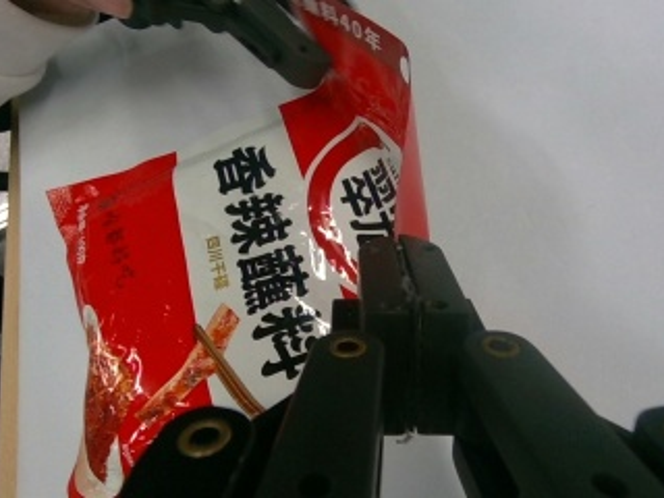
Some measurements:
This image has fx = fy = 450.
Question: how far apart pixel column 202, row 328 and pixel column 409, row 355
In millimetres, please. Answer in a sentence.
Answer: I'd say 119 mm.

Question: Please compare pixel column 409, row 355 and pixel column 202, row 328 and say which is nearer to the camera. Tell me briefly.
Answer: Should be pixel column 409, row 355.

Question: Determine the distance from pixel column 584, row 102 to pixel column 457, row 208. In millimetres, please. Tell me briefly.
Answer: approx 71 mm

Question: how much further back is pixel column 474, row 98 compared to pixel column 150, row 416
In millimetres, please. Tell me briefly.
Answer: Looks like 31 mm.

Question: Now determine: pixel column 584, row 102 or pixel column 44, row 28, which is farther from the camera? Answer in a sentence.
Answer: Pixel column 44, row 28 is further.

